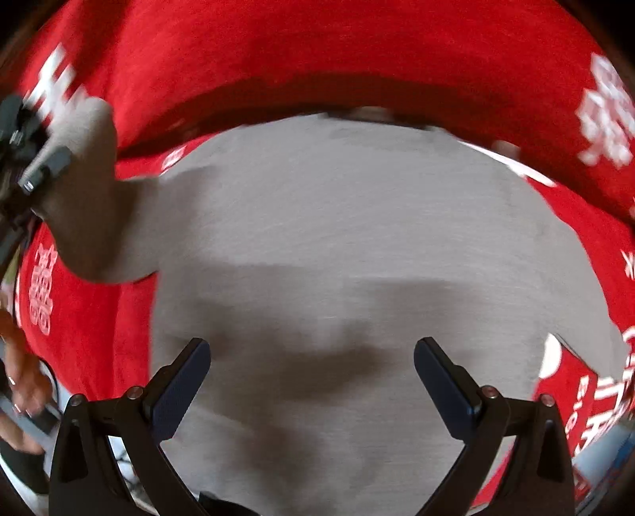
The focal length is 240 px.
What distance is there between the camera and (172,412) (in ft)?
0.22

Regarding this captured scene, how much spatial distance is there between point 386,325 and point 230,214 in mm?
179

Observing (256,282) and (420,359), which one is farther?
(256,282)

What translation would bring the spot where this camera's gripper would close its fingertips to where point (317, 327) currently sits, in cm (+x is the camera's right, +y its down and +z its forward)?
(0.0, 1.5, 7.4)

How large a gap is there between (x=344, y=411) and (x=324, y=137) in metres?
0.27

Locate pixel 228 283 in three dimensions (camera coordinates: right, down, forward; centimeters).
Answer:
(-8.2, 1.5, 21.8)

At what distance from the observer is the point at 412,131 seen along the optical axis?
0.23 m

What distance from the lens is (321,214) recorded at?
8.79 inches

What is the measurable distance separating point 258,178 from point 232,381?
0.653 feet

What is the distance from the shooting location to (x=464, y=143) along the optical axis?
0.22 meters

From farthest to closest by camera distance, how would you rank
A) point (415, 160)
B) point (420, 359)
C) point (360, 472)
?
point (415, 160), point (360, 472), point (420, 359)

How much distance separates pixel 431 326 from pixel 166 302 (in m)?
0.26

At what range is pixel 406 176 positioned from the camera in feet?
0.73

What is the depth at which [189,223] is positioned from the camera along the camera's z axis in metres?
0.23

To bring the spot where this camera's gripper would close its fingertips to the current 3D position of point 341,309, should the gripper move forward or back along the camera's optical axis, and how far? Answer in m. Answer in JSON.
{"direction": "forward", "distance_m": 0.075}

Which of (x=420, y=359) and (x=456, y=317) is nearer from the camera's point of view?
(x=420, y=359)

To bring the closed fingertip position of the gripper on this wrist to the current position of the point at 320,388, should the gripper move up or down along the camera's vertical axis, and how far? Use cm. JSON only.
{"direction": "down", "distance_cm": 6.6}

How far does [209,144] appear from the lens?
0.26 metres

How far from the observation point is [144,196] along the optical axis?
264 millimetres

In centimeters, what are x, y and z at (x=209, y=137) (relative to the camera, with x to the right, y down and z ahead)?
(-14.1, -17.1, 27.1)

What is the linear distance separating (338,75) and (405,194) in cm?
13.7

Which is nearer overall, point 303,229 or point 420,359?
point 420,359

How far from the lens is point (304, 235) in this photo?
22.1cm

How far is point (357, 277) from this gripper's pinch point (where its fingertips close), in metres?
0.09

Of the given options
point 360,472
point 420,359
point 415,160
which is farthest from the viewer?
point 415,160

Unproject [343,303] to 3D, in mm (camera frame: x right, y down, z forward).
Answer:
(24, 31, 205)

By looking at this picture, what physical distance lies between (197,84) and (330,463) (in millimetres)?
395
